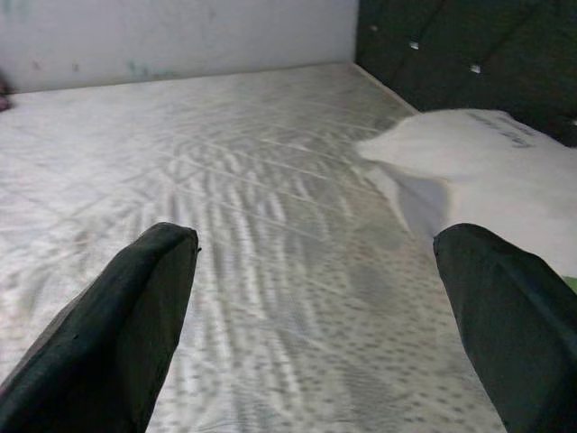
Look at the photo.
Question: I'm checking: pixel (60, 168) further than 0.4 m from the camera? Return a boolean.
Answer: True

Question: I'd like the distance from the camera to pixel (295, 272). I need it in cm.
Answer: 60.6 cm.

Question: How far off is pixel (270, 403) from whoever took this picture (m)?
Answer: It's about 0.442 m away.

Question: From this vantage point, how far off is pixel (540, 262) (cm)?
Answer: Its depth is about 7.6 cm.

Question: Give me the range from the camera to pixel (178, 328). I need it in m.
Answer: 0.092 m from the camera.

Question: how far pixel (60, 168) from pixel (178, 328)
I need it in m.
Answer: Just about 0.947 m.

